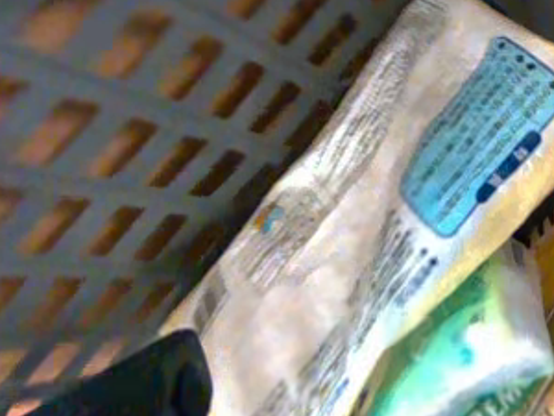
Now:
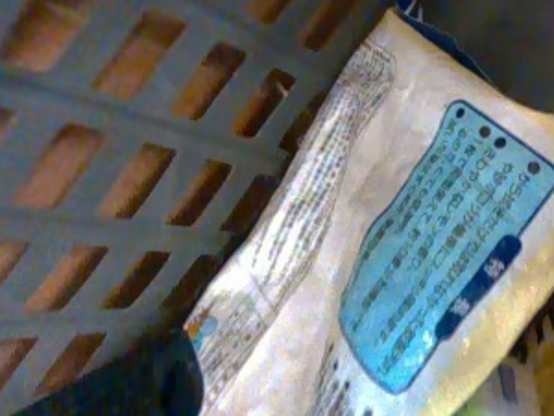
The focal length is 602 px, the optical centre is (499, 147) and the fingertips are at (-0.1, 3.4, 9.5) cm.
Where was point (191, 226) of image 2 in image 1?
[262, 134]
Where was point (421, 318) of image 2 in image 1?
[467, 185]
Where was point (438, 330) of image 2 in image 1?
[478, 194]
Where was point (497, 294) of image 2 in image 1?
[521, 173]
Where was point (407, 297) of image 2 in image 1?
[457, 171]
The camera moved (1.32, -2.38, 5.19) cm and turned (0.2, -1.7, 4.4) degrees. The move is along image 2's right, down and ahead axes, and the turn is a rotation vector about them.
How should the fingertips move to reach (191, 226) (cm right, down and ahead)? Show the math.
Same point in image 1: (262, 134)
Lens distortion: small
With the camera's turn undone = (262, 134) rotated by (-0.2, 1.7, -4.4) degrees = (282, 154)
Shift in x = 282 - 191 = 91 px
Pixels from centre = 282 - 499 = -217 px
Depth = (focal length * move right - pixels from centre * move ahead) / shift = (602 * 1.32 - (-217) * 5.19) / 91 = (794.64 - (-1126.23)) / 91 = 1920.87 / 91 = 21.1 cm
Right of the camera = (x - centre x) * depth / focal length = (191 - 499) * 21.1 / 602 = -10.8 cm
Down from the camera = (y - centre y) * depth / focal length = (226 - 147) * 21.1 / 602 = 2.8 cm
From the fingertips = (right, down, depth) - fingertips = (-10.8, 2.8, 21.1) - (-0.1, 3.4, 9.5) = (-10.7, -0.6, 11.6) cm
Between the fingers? no
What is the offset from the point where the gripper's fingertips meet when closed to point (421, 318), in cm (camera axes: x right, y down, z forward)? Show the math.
Same point in image 1: (467, 185)
Lens distortion: small
With the camera's turn undone = (467, 185) rotated by (-0.2, 1.7, -4.4) degrees = (488, 189)
Shift in y = 189 - 318 = -129 px
Pixels from centre = 189 - 147 = 42 px
Depth = (focal length * move down - pixels from centre * move ahead) / shift = (602 * (-2.38) - 42 * 5.19) / (-129) = (-1432.76 - 217.98) / (-129) = -1650.74 / (-129) = 12.8 cm
Right of the camera = (x - centre x) * depth / focal length = (421 - 499) * 12.8 / 602 = -1.7 cm
Down from the camera = (y - centre y) * depth / focal length = (318 - 147) * 12.8 / 602 = 3.6 cm
From the fingertips = (right, down, depth) - fingertips = (-1.7, 3.6, 12.8) - (-0.1, 3.4, 9.5) = (-1.6, 0.2, 3.3) cm
Between the fingers? no
